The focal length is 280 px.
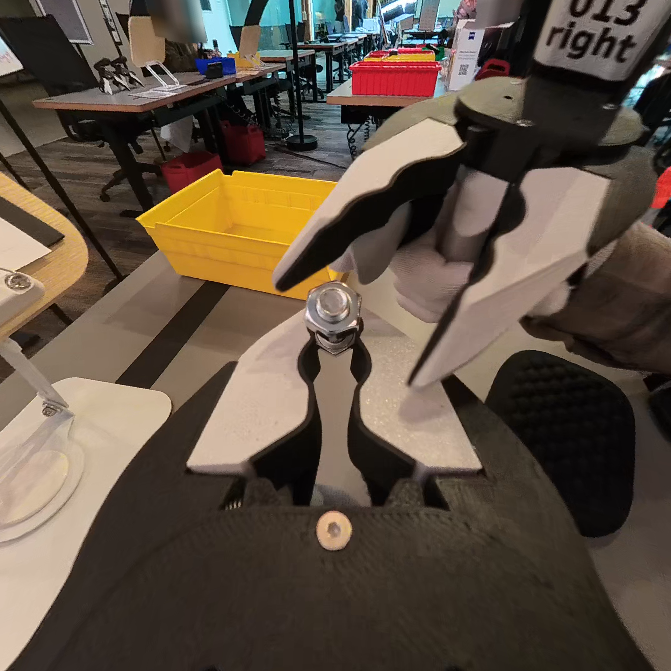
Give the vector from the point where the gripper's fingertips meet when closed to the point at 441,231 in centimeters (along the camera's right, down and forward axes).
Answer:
(5.4, -4.3, 0.2)

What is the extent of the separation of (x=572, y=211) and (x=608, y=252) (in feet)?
0.46

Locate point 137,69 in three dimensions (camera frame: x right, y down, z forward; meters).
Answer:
(-2.064, -2.771, 2.935)

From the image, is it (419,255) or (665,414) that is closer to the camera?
(419,255)

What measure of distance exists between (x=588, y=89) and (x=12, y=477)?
497 mm

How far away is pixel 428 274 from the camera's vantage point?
0.15 meters

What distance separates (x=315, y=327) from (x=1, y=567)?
0.34 metres

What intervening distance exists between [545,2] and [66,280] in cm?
283.7

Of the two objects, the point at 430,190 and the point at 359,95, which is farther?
the point at 359,95

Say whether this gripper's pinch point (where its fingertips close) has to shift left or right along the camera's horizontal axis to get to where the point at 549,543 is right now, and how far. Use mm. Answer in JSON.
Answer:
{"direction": "right", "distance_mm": 38}

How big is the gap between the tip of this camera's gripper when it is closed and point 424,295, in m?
0.05

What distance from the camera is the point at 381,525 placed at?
0.163 ft

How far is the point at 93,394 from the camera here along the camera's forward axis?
0.33 metres

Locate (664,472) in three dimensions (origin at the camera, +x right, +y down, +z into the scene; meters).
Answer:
(0.312, 0.130, 0.266)

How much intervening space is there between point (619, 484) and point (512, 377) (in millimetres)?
119

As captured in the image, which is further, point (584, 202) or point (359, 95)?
point (359, 95)

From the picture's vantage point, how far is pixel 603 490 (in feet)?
0.78

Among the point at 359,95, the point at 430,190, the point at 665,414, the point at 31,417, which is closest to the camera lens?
the point at 430,190

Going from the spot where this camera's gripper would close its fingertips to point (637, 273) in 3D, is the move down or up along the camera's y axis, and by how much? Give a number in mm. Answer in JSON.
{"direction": "up", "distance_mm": 32}

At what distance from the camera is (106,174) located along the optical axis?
2.89 m

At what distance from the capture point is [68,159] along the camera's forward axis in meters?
3.21

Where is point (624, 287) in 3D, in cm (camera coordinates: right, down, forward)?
(20.3, -3.4, 19.8)

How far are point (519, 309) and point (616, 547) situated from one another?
29.8 centimetres

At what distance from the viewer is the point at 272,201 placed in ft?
1.76

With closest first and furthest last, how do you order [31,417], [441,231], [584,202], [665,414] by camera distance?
[584,202] < [441,231] < [665,414] < [31,417]

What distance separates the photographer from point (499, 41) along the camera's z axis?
76.26 inches

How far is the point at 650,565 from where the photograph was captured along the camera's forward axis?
0.731ft
